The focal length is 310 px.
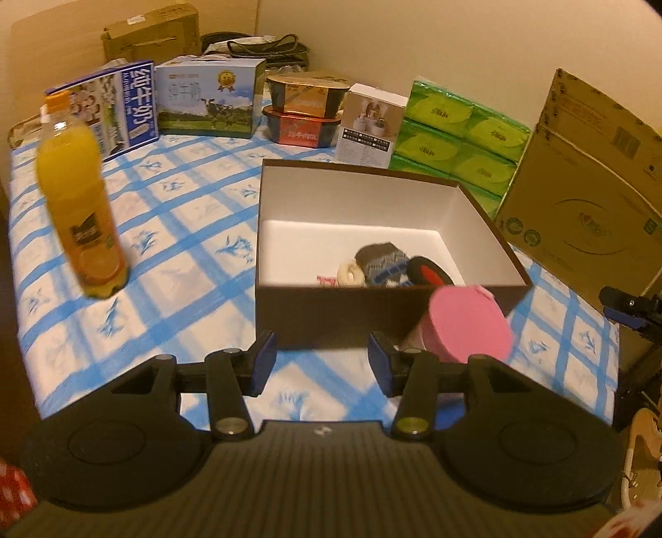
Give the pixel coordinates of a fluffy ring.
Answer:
(351,274)

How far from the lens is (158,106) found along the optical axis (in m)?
0.659

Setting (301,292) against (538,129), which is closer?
(301,292)

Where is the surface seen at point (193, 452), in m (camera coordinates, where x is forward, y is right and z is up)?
(0.048, -0.025, -0.038)

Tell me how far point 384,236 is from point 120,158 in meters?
0.641

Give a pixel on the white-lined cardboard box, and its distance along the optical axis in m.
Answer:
(476,224), 0.451 m

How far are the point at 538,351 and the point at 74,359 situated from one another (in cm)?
66.3

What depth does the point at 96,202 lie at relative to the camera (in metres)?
0.280

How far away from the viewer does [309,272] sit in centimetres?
44.5

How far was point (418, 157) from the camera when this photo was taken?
1.963 feet

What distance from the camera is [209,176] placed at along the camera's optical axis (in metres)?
0.587

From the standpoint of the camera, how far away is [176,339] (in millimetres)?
331

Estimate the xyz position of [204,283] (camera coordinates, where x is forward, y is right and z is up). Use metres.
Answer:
(0.398, -0.161, -0.030)

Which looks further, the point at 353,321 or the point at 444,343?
the point at 353,321

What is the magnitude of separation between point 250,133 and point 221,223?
37.0 centimetres

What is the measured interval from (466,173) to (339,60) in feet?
3.249

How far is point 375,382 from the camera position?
33.7cm

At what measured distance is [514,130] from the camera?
487 mm

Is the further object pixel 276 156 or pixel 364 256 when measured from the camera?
pixel 276 156
